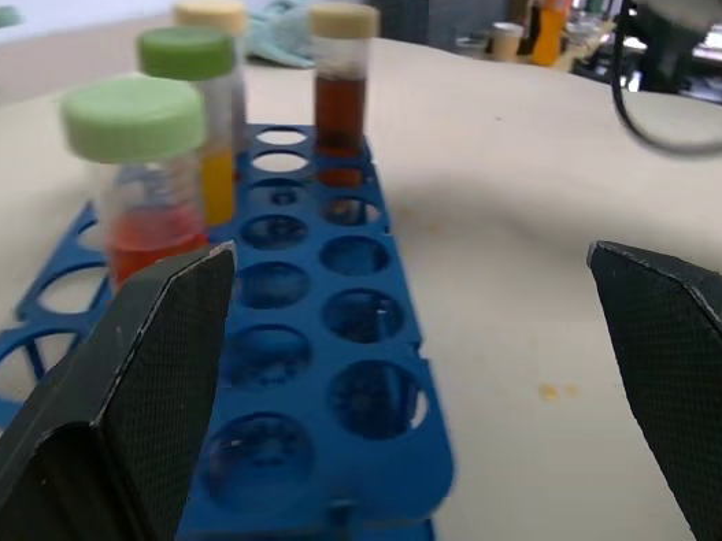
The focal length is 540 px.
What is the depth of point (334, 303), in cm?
18.4
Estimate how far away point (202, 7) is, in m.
0.24
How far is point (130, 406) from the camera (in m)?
0.06
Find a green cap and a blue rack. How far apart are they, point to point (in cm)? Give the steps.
Green cap: pixel (130, 119), depth: about 12.4 cm
Blue rack: pixel (328, 441), depth: about 13.3 cm
Offset across the image: about 9.0 cm
Depth offset = 13.3 - 12.4 = 0.9 cm
Straight-line distance = sqrt(offset across the image^2 + depth offset^2) = sqrt(9.0^2 + 0.9^2) = 9.0 cm
